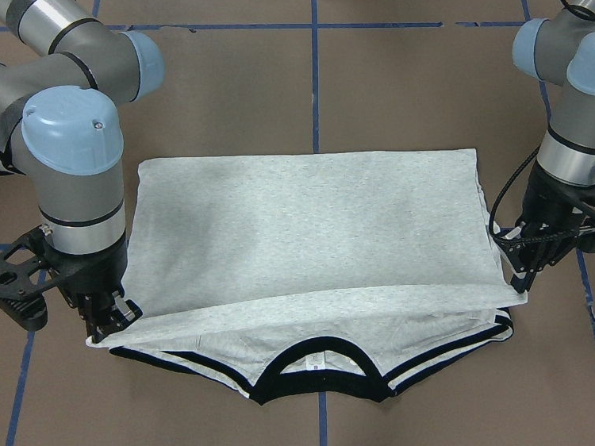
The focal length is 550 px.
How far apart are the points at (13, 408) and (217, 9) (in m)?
0.70
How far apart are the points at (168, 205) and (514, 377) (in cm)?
56.1
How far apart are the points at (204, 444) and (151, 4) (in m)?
0.74
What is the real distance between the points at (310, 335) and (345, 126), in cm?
34.0
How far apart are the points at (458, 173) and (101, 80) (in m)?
0.54
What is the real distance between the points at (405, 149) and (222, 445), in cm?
50.5
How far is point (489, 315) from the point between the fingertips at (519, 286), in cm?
7.0
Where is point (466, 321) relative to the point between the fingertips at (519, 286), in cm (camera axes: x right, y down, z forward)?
-5.6, 6.4, 6.6
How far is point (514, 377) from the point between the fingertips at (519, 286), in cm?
14.5
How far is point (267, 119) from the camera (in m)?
0.92
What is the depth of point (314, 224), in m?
0.84
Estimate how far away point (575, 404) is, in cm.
74.8
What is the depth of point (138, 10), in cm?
99.5
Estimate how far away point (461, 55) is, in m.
0.98
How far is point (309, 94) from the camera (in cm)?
93.9
